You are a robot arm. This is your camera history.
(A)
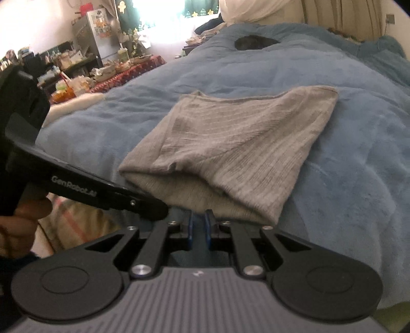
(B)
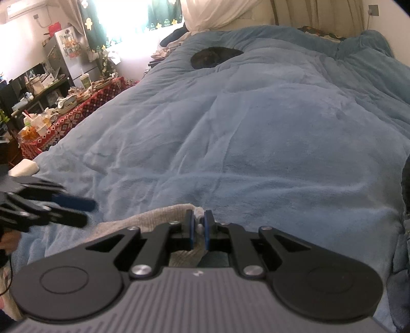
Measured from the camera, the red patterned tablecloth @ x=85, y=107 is 121.6 cm away.
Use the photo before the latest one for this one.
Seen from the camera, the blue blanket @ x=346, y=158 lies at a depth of 14.6 cm.
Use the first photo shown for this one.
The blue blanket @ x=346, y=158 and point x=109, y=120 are 40.9 cm apart.
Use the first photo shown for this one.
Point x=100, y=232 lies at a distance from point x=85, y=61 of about 286.1 cm.
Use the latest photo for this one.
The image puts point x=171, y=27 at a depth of 155.1 cm.
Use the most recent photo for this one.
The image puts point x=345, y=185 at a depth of 16.5 cm.
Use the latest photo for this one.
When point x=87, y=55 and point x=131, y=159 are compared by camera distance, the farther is point x=87, y=55.
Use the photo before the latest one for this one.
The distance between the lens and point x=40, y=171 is 9.7 cm.
